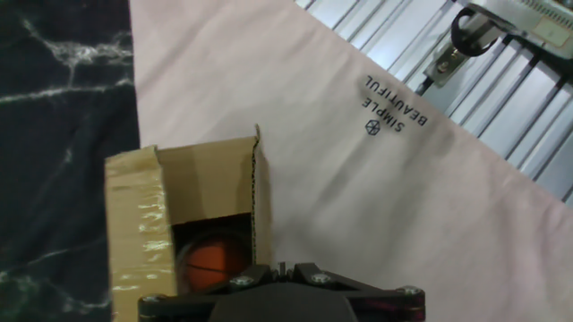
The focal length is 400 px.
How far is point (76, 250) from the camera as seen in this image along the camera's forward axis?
42.2 centimetres

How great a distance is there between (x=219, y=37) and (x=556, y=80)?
394 mm

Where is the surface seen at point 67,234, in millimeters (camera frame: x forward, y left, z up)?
(423, 231, -81)

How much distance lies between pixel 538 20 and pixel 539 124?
0.23m

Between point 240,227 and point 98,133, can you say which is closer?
point 240,227

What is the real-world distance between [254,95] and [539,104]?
328 millimetres

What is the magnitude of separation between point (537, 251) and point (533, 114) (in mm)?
154

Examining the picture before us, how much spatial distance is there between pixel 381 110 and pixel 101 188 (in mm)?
315

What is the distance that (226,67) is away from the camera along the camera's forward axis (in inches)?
17.90

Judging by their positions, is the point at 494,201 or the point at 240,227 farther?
the point at 494,201

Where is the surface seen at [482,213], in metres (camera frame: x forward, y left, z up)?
(0.445, -0.211, -0.061)

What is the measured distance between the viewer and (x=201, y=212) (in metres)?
0.30

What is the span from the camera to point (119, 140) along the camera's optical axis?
1.438 ft

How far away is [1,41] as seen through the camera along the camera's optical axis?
44.6cm

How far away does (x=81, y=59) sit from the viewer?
0.45 meters

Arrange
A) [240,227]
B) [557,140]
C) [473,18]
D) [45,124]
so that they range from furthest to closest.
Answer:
[557,140] > [45,124] > [473,18] > [240,227]

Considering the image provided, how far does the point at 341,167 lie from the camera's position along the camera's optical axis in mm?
446

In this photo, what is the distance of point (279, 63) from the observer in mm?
458

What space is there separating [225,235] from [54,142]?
0.22m

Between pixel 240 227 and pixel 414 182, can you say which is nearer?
pixel 240 227

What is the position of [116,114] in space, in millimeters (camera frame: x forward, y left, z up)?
(442, 188, 46)

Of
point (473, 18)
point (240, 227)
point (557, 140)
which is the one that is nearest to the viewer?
point (240, 227)

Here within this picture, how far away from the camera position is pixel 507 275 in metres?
0.44
